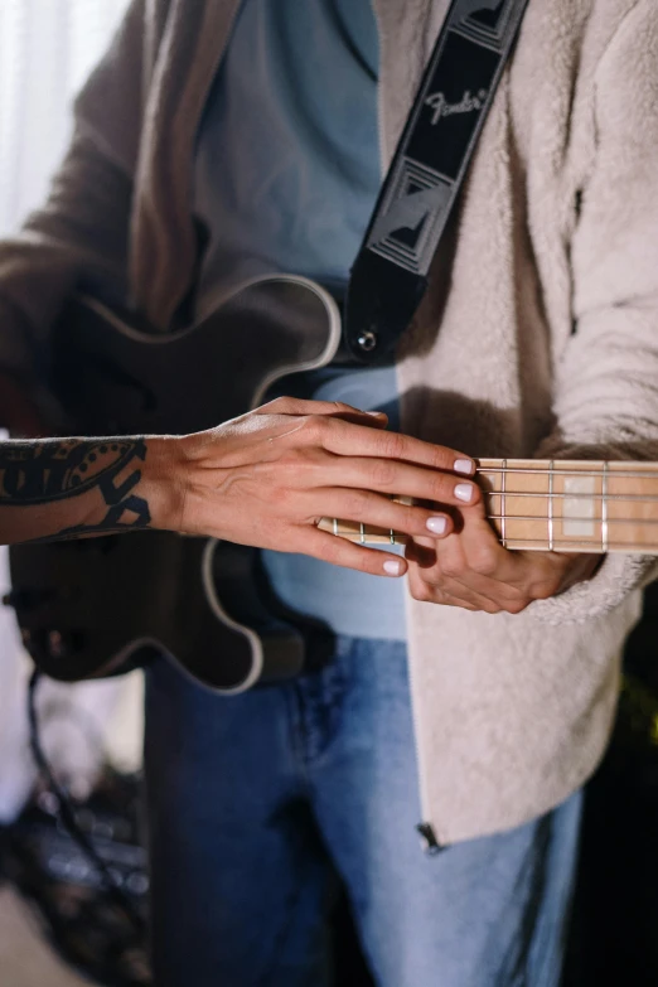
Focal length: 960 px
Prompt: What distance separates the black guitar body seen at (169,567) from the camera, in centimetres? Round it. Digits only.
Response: 69

